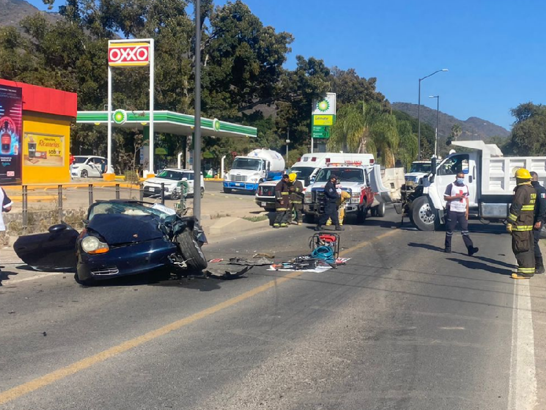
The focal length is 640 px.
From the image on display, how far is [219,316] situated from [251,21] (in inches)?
2137

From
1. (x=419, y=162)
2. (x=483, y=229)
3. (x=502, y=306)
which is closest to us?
(x=502, y=306)

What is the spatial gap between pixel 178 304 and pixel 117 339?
1876 millimetres

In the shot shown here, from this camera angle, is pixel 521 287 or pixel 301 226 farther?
pixel 301 226

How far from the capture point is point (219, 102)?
189 ft

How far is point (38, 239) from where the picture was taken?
36.5 feet

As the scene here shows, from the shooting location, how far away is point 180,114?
4293 cm

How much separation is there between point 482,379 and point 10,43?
50412mm

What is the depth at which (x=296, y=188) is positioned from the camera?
20.5 meters

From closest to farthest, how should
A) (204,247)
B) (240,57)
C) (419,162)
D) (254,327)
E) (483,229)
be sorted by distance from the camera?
1. (254,327)
2. (204,247)
3. (483,229)
4. (419,162)
5. (240,57)

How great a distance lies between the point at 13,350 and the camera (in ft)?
20.8

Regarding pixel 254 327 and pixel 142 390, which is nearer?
pixel 142 390

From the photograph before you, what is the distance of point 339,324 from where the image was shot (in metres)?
7.62

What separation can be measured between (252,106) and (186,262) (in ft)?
186

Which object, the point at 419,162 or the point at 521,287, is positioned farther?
the point at 419,162

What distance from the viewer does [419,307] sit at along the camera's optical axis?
28.5 ft

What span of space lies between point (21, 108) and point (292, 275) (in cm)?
1566

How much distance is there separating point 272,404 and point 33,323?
374 cm

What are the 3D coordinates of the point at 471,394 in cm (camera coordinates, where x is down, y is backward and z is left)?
(158, -533, -166)

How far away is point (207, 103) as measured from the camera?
5709 cm

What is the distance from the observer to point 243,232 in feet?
62.8

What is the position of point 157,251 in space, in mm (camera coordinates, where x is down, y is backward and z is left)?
(685, -9392, 1692)

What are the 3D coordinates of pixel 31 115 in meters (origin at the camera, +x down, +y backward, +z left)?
(-3.38, -24.46, 9.19)
